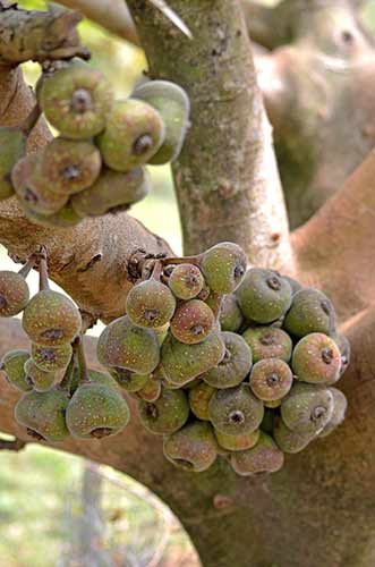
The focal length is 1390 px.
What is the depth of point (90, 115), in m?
0.558
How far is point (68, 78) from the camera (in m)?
0.564
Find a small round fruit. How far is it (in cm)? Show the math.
Position in the image: (76, 100)
Endpoints: (62, 69), (92, 135)
Size in pixels = sqrt((92 - 62)**2 + (135 - 69)**2) = 72 px
Physical size ~ 2.9 cm
Depth = focal length * physical size / size in pixels = 1390 * 2.9 / 72 = 56.0 cm
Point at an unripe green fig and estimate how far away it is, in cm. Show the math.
Position in the image: (169, 115)
Endpoints: (161, 81), (175, 159)
Size in pixels = sqrt((175 - 161)**2 + (159 - 81)**2) = 79 px
Physical size ~ 3.4 cm
Depth = focal length * physical size / size in pixels = 1390 * 3.4 / 79 = 59.8 cm
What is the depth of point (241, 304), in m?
0.847
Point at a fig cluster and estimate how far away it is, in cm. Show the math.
Position in the image: (229, 361)
Endpoints: (127, 311), (342, 417)
Size in pixels = sqrt((342 - 127)**2 + (417 - 311)**2) = 240 px
Physical size ~ 14.3 cm
Depth = focal length * physical size / size in pixels = 1390 * 14.3 / 240 = 82.8 cm
